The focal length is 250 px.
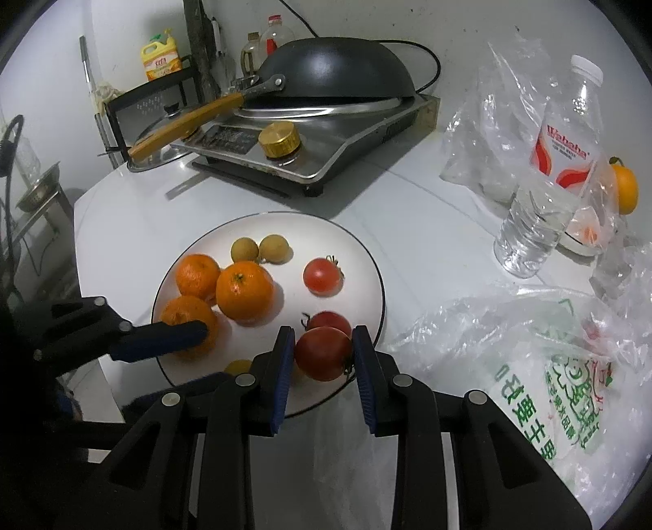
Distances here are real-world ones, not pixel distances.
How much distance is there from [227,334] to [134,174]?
520 millimetres

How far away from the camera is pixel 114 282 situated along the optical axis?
223 millimetres

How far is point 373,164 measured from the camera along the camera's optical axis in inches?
13.48

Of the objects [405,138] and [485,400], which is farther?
[405,138]

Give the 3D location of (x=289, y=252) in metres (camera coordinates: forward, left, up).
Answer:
(0.222, 0.029, 0.013)

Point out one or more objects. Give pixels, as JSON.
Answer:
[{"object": "plastic bag", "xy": [542, 391]}, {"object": "water bottle", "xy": [548, 171]}]

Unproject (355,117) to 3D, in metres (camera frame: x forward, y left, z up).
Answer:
(0.266, -0.040, 0.182)

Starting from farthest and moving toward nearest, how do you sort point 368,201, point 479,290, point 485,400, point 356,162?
point 356,162 → point 368,201 → point 479,290 → point 485,400

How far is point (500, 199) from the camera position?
27.2 cm

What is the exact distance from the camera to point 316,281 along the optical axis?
0.601 feet

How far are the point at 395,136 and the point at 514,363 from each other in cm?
42.6

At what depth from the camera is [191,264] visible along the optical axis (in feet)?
0.580

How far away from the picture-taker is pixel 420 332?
0.541 ft

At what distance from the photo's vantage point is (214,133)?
29.8 cm

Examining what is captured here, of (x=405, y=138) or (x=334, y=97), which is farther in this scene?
(x=405, y=138)

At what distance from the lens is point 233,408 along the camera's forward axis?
63 mm

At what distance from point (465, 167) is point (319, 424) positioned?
0.346 meters

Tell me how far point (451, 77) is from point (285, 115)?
1.275 feet
